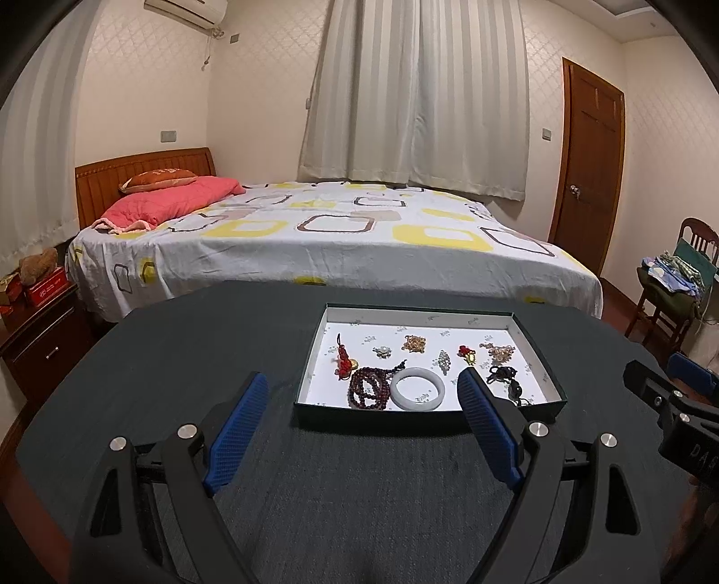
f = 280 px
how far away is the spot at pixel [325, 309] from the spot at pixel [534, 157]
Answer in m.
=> The vector from the spot at pixel [534, 157] to the spot at pixel [325, 309] has a length of 2.126 meters.
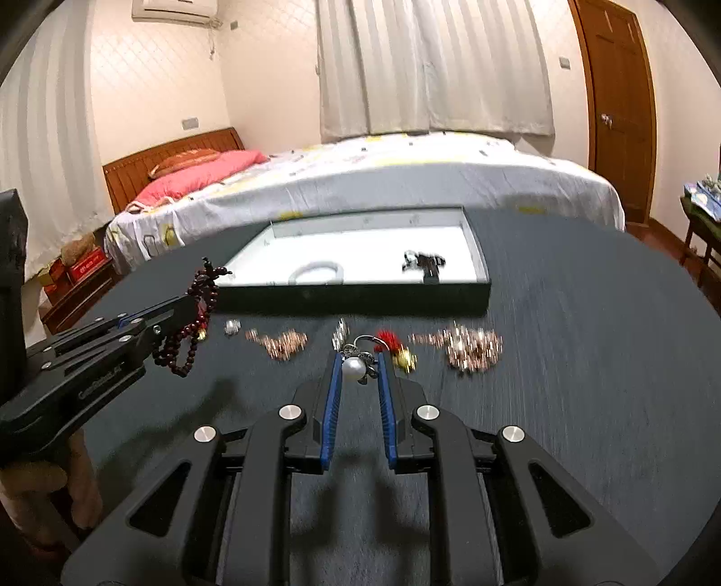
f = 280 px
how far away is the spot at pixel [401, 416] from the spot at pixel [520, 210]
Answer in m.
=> The vector from the spot at pixel [520, 210] to the spot at pixel [401, 416] has a length of 0.595 meters.
